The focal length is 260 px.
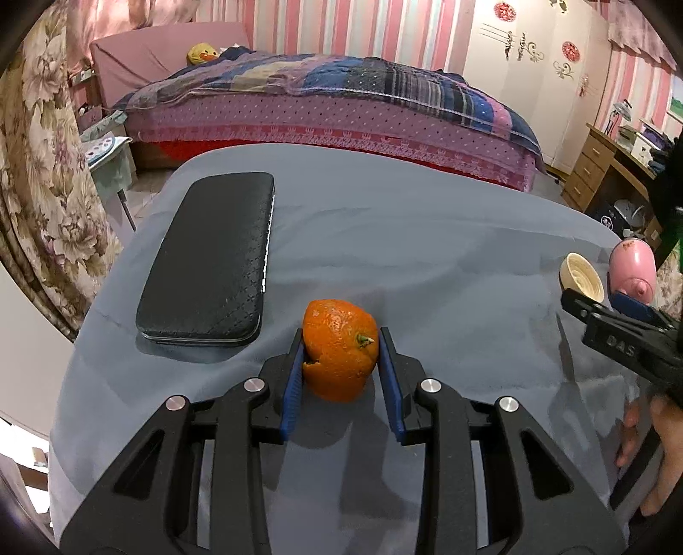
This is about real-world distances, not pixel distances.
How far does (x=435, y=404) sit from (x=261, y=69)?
1.30m

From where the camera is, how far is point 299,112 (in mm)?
879

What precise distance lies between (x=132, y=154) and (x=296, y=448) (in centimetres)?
170.5

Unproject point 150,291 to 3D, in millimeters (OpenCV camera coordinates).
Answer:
(-117, 12, 131)

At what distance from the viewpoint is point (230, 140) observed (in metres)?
0.98

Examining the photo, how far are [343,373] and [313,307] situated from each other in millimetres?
30

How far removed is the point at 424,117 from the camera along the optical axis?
0.82 m

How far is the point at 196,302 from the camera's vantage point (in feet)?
0.43

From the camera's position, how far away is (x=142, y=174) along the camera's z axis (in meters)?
1.19

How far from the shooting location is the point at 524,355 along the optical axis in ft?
0.45

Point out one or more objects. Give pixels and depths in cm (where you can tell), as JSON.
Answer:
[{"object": "black quilted case", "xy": [209, 261], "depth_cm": 14.9}, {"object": "orange peel", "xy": [340, 350], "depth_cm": 9.6}, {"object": "grey-blue tablecloth", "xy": [427, 239], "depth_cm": 18.9}, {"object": "flowered curtain", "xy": [39, 171]}]

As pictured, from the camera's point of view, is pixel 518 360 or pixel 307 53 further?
pixel 307 53

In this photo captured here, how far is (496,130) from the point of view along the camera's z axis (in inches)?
30.78

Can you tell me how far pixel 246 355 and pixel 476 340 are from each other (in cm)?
13.1

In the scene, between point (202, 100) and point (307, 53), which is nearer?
point (202, 100)

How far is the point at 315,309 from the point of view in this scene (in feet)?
0.35

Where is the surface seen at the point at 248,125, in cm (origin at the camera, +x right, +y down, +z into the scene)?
(-38.5, -60.6, 92.7)

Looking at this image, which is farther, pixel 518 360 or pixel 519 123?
pixel 519 123
